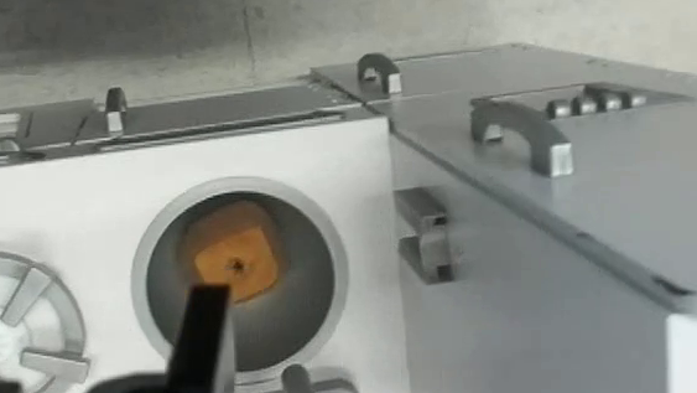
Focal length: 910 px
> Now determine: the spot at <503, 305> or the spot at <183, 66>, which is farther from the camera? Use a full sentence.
Between the spot at <503, 305> and the spot at <183, 66>, the more distant from the lens is the spot at <183, 66>.
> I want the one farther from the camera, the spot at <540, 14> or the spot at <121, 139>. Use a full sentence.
Of the spot at <540, 14> and the spot at <121, 139>, the one sitting further away is the spot at <540, 14>.
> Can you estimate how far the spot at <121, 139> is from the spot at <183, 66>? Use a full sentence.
The 3D distance between the spot at <183, 66> and the spot at <121, 139> comes to 301 mm.
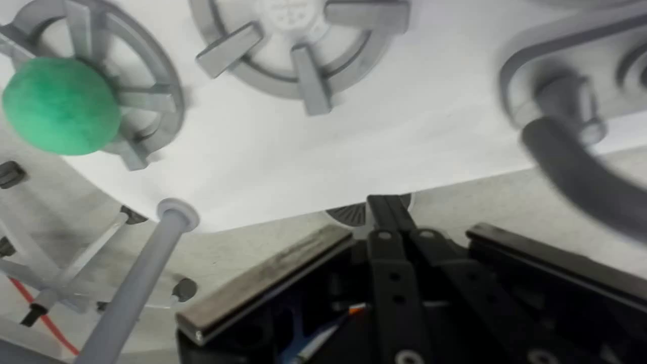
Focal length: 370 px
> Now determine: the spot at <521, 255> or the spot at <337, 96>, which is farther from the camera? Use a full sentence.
Between the spot at <521, 255> and the spot at <337, 96>, the more distant from the lens is the spot at <337, 96>.
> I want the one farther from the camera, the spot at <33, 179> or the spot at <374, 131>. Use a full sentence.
Of the spot at <33, 179> and the spot at <374, 131>, the one sitting further away is the spot at <33, 179>.
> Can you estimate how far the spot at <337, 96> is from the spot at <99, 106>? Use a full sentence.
The 3D distance between the spot at <99, 106> and the spot at <337, 96> comes to 175 mm.
